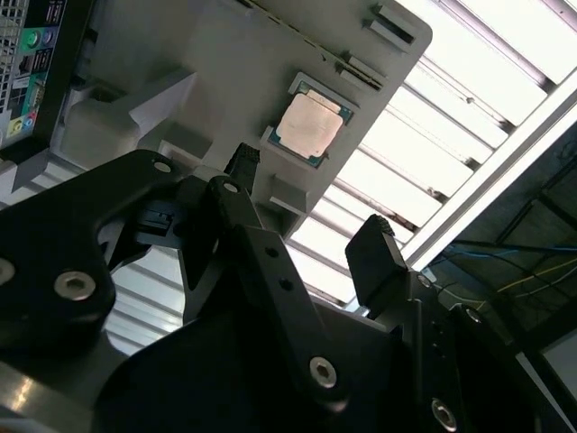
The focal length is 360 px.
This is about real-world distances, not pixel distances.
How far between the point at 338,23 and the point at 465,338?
0.764 feet

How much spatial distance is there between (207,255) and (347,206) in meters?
0.252

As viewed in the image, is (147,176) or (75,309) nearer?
(75,309)

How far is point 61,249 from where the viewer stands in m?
0.067

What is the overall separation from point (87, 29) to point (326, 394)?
0.303 meters

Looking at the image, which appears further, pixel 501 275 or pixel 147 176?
pixel 501 275

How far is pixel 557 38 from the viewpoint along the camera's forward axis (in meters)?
0.265

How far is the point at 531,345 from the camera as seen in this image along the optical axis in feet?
4.064

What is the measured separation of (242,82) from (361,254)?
0.622ft

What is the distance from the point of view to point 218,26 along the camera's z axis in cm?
26.1

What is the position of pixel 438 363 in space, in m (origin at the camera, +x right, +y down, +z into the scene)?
(0.035, 0.035, 0.082)

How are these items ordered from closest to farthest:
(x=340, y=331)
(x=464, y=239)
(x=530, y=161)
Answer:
(x=340, y=331) < (x=530, y=161) < (x=464, y=239)

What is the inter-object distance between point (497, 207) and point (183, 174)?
4.440 ft

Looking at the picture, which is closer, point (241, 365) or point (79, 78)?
point (241, 365)

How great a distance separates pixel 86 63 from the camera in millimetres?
276

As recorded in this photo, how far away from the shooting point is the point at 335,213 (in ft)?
1.130

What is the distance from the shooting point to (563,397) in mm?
1109

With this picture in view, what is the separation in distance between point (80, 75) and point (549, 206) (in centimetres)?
140.3

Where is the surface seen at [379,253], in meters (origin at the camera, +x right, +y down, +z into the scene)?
(0.036, 0.016, 0.140)

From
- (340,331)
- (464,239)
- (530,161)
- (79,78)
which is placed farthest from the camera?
(464,239)

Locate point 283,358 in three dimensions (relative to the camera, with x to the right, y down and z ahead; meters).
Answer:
(-0.001, 0.026, 0.064)

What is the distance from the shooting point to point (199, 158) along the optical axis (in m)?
0.274

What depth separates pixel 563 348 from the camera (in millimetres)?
1133
